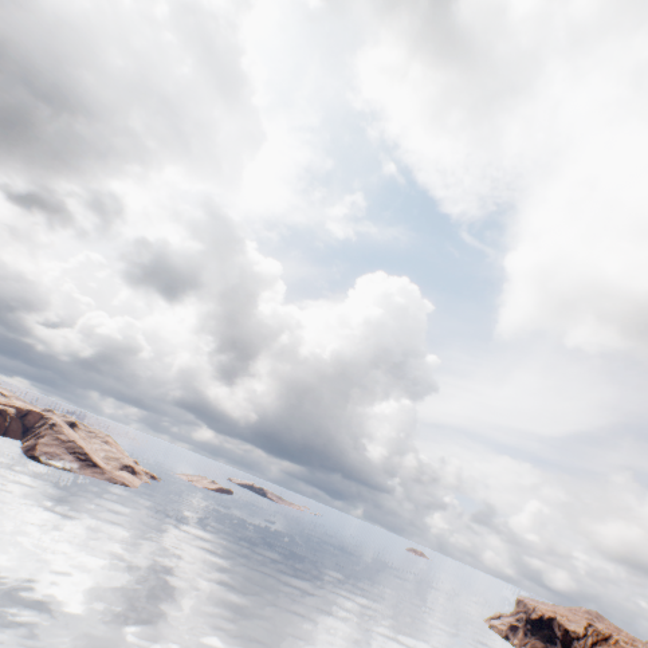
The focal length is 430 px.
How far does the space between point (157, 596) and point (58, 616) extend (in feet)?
53.1

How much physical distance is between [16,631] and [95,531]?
128 ft

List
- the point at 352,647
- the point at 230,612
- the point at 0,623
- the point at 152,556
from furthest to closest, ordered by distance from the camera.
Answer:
the point at 152,556 → the point at 352,647 → the point at 230,612 → the point at 0,623

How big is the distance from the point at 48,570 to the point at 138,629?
15.3 m

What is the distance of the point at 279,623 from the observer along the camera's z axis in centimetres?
6232

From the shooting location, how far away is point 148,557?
70023 millimetres

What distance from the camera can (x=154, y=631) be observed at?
4612 centimetres

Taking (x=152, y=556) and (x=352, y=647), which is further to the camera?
(x=152, y=556)

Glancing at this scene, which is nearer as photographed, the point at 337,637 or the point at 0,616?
the point at 0,616

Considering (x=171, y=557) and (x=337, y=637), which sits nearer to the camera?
(x=337, y=637)

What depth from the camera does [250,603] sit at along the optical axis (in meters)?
66.3

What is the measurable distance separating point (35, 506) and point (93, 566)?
82.8 ft

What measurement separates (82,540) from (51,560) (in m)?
12.6

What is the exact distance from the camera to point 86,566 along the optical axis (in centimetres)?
5701

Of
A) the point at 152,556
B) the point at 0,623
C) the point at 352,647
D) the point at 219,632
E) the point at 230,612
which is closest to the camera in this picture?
the point at 0,623

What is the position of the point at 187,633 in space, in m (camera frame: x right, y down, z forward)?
(-16.14, 37.24, 48.25)

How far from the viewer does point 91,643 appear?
39.5 metres

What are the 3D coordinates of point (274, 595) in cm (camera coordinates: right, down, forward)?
(-899, 5072, 7509)

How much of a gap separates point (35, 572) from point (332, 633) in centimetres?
4467

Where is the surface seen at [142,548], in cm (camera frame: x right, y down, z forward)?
(-3197, 4054, 7397)

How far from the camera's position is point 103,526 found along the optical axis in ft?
256

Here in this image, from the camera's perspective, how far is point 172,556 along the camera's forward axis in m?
75.6

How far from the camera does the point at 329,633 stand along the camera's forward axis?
6554cm
